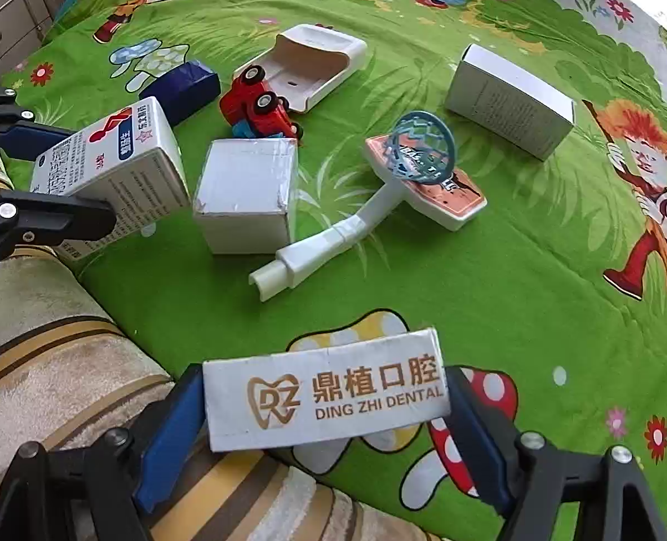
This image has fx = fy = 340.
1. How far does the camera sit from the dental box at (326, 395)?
approximately 0.100 m
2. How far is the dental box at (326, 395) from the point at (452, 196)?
approximately 0.111 m
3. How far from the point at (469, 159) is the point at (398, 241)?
approximately 0.080 m
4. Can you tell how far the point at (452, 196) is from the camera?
approximately 0.157 m
